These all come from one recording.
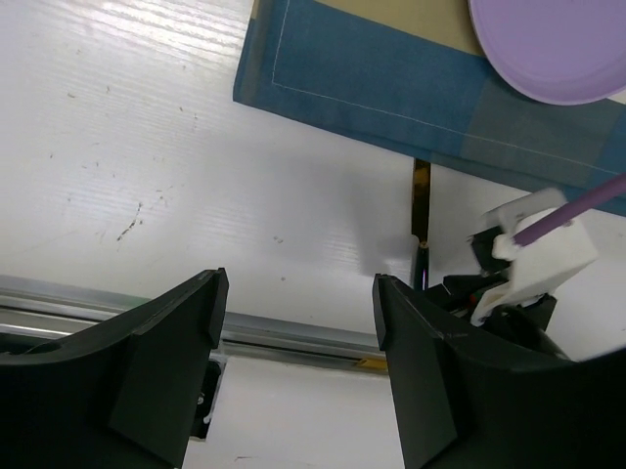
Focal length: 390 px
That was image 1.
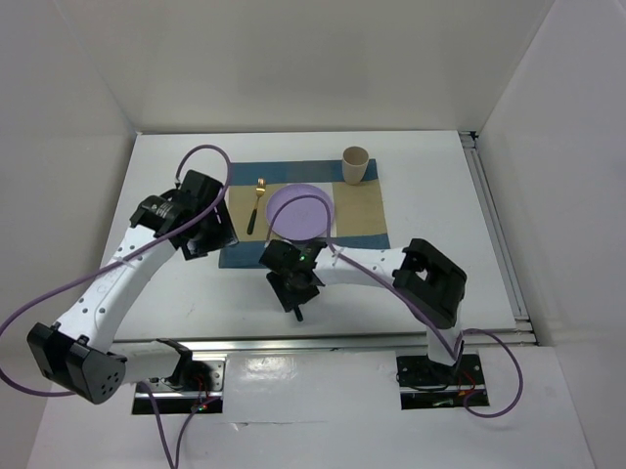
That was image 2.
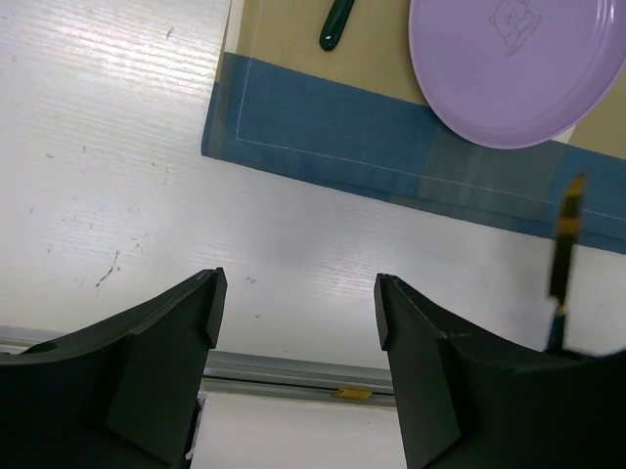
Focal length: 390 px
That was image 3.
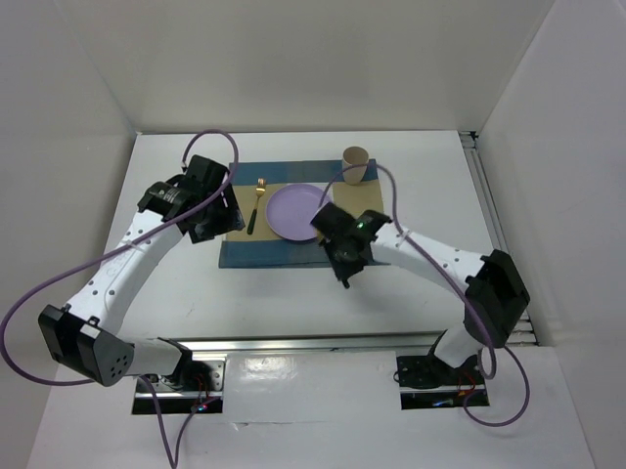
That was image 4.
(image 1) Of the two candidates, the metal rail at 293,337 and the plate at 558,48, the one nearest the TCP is the metal rail.
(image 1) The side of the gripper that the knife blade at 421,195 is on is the right.
